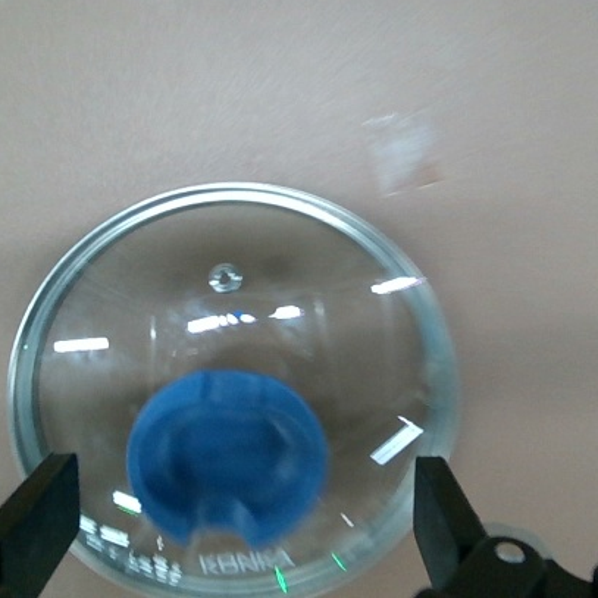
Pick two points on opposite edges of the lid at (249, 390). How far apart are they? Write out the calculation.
True size ≈ 17.7 cm
Opposite edges: (11, 390), (457, 390)
Size in pixels = 457 - 11 = 446 px
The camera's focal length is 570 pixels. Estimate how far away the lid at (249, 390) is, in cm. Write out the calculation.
Distance = focal length · true size / size in pixels = 570 · 17.7 / 446 = 22.6 cm
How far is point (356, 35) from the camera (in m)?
0.212
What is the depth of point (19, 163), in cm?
21.1
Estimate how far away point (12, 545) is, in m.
0.115
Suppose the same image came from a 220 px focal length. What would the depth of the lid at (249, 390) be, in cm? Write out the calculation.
Distance = focal length · true size / size in pixels = 220 · 17.7 / 446 = 8.7 cm
